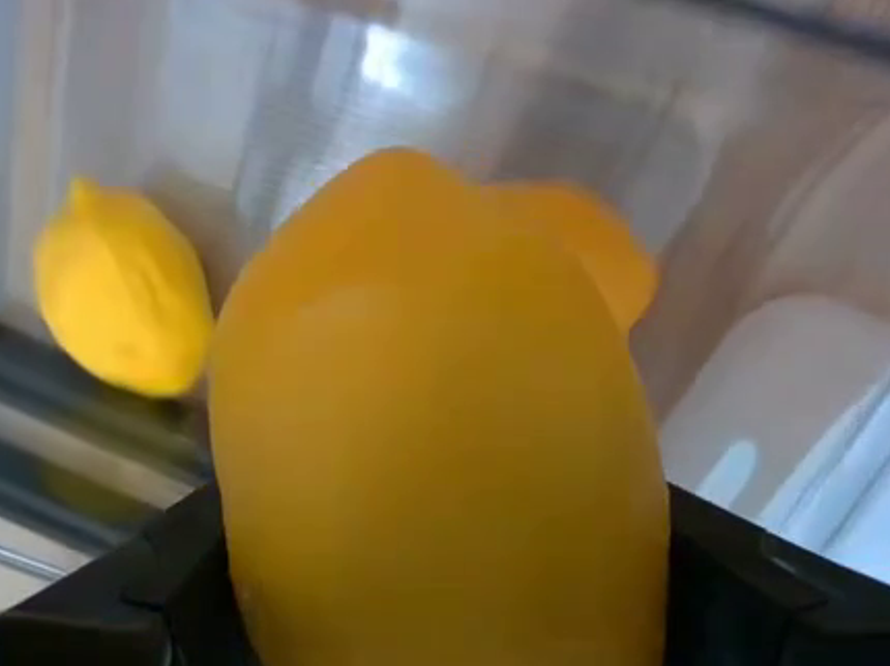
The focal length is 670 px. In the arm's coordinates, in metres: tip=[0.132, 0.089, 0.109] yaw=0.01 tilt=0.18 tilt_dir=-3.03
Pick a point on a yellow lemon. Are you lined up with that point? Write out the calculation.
Yellow lemon: pixel (125, 315)
Going straight down, the gripper lands at: (432, 484)
Offset right in the image ≈ -0.099 m
Offset up in the image ≈ 0.001 m
Image right, in the arm's axes = (cos(yaw), sin(yaw)) = (cos(0.01), sin(0.01)) = (1.000, 0.010)
Image up, in the arm's axes = (-sin(yaw), cos(yaw)) = (-0.010, 1.000)
Move = offset right × image right + offset up × image up = -0.099 × (1.000, 0.010) + 0.001 × (-0.010, 1.000) = (-0.099, 0.000) m
Goal = tip + move = (0.132, 0.089) + (-0.099, 0.000) = (0.033, 0.089) m
Length of the move = √((-0.099)² + 0.000²) = 0.099 m
Lined up (within 0.02 m)? 0.099 ≥ 0.02, so no
